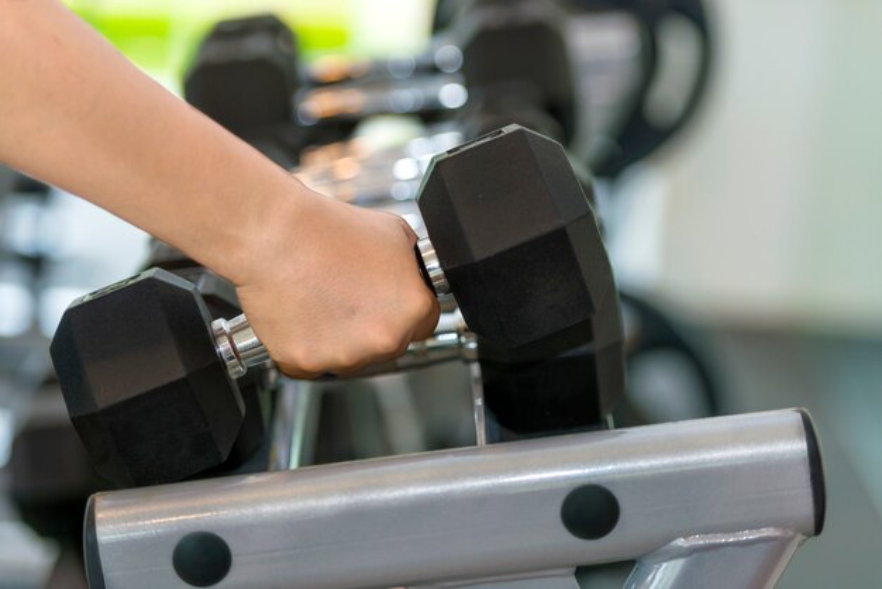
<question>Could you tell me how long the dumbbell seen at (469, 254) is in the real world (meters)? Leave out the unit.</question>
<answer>0.250</answer>
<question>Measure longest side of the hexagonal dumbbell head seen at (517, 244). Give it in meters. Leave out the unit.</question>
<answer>0.102</answer>
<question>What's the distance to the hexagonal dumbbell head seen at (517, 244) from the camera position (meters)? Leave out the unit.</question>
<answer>0.825</answer>
